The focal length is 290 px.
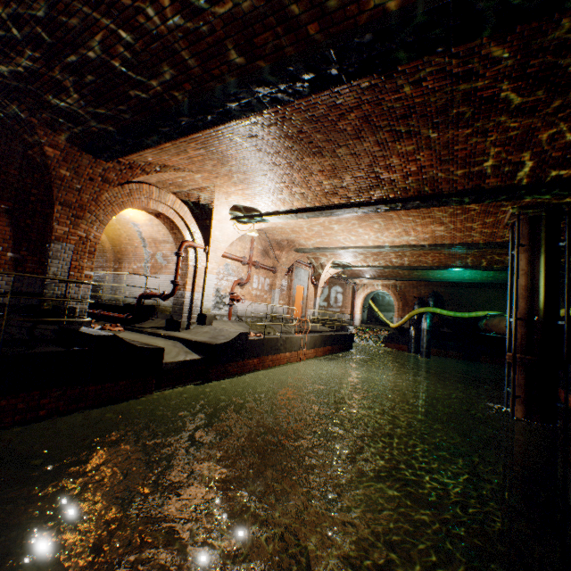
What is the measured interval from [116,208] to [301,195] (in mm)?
5409

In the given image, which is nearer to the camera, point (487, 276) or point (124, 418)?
point (124, 418)

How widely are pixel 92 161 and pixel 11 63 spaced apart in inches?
86.3

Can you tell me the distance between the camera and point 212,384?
27.3ft

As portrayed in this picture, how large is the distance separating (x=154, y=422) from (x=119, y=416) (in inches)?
47.8

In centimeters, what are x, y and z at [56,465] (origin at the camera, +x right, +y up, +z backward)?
(-430, -338, -536)

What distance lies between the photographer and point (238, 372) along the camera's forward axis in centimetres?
982

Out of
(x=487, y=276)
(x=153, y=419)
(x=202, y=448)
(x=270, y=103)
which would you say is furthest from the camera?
(x=487, y=276)

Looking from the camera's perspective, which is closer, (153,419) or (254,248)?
(153,419)

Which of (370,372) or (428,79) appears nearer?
(428,79)

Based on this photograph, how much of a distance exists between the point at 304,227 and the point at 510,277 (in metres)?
7.49

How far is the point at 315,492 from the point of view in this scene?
32.9 ft

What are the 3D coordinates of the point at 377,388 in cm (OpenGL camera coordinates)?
(765, -854, -2366)

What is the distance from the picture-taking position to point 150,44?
3.97 meters

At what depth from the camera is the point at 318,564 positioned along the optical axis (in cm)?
732

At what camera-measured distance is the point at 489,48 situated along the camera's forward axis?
11.4 ft

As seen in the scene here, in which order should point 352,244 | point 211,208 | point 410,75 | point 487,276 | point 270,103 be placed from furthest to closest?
point 487,276
point 352,244
point 211,208
point 270,103
point 410,75

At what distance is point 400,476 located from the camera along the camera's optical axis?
11742 millimetres

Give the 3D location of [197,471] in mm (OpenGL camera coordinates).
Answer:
(-2583, -5467, -8391)

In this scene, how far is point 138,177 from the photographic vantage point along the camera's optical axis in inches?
303

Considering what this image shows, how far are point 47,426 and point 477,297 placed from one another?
26850mm

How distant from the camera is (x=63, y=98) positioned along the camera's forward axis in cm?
529

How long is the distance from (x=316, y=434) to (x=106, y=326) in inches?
413
